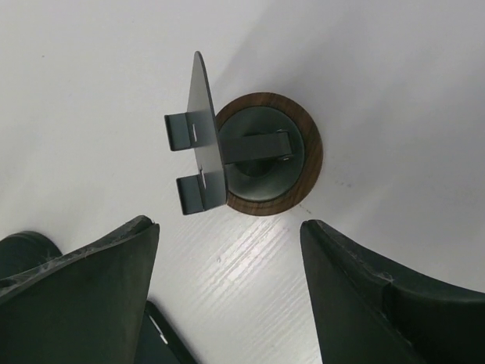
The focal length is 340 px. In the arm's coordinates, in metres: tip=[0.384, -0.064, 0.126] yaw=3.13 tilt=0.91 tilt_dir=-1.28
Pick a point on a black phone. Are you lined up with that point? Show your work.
Black phone: at (163, 357)
Spot straight below the gripper: (284, 207)
Gap right in the image ≈ -0.103 m
Gap up in the image ≈ -0.133 m
Image right, in the arm's axes = (cos(yaw), sin(yaw)) = (cos(3.13), sin(3.13)) = (-1.000, 0.012)
Image up, in the arm's axes = (-sin(yaw), cos(yaw)) = (-0.012, -1.000)
Move = gap right × image right + gap up × image up = -0.103 × (-1.000, 0.012) + (-0.133) × (-0.012, -1.000) = (0.105, 0.132) m
Goal = tip + move = (0.384, -0.064) + (0.105, 0.132) = (0.489, 0.068) m
Distance to move = √(0.105² + 0.132²) = 0.169 m
Lined up (within 0.02 m)? 0.169 ≥ 0.02, so no
